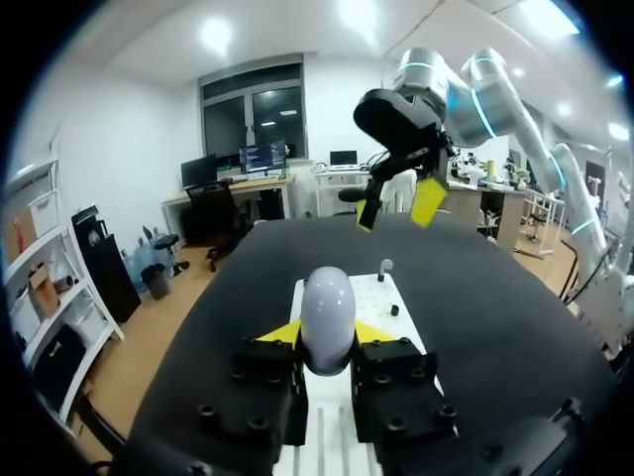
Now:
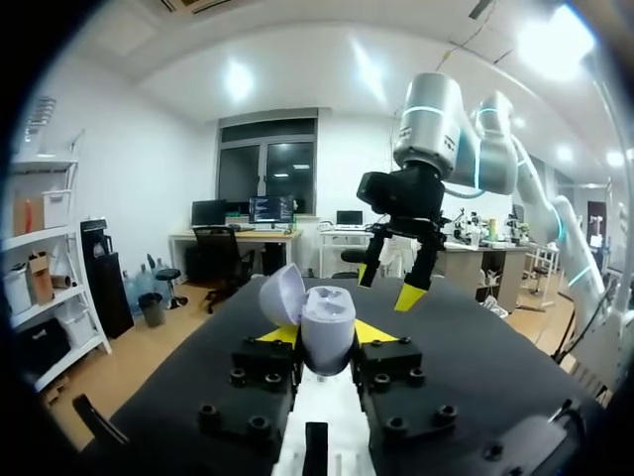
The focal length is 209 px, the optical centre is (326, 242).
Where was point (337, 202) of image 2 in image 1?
[329, 143]
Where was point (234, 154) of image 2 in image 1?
[218, 108]
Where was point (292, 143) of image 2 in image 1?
[278, 89]
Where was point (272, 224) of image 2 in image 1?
[265, 172]
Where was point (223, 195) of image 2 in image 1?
[211, 150]
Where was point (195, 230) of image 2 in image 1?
[188, 191]
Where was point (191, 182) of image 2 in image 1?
[177, 145]
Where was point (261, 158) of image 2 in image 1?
[246, 108]
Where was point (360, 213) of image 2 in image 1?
[354, 153]
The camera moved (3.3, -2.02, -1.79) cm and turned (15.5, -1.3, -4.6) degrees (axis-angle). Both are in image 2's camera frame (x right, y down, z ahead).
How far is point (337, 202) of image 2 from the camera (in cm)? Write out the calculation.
Same point in image 1: (329, 143)
Lens distortion: too large to triangulate
Depth: about 283.5 cm
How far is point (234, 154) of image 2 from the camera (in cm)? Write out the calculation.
Same point in image 1: (218, 108)
Lens distortion: too large to triangulate
Depth: about 290.2 cm
